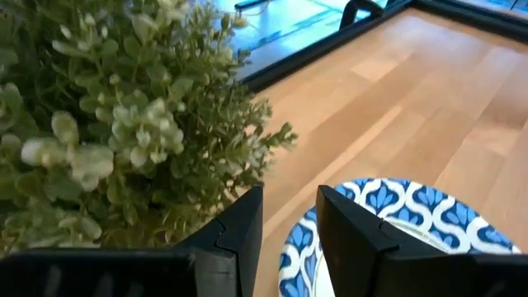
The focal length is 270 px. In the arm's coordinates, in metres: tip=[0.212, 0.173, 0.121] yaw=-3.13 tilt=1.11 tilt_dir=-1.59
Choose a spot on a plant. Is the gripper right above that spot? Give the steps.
Plant: pixel (136, 143)
Going straight down, the gripper lands at: (275, 275)
Offset right in the image ≈ -0.054 m
Offset up in the image ≈ 0.000 m
Image right, in the arm's axes = (cos(yaw), sin(yaw)) = (cos(-3.13), sin(-3.13)) = (-1.000, -0.012)
Image up, in the arm's axes = (-sin(yaw), cos(yaw)) = (0.012, -1.000)
Move = offset right × image right + offset up × image up = -0.054 × (-1.000, -0.012) + 0.000 × (0.012, -1.000) = (0.054, 0.001) m
New position = tip + move = (0.212, 0.173) + (0.054, 0.001) = (0.266, 0.174) m
Length of the move = √(0.054² + 0.001²) = 0.054 m
Lined up (within 0.02 m)? 0.054 ≥ 0.02, so no
